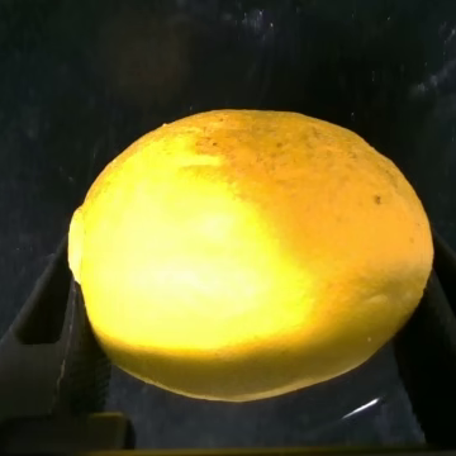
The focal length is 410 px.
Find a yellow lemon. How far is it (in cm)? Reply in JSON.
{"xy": [250, 238], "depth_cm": 6.4}
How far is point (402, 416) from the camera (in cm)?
17.9
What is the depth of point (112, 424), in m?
0.06
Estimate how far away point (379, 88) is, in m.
0.12
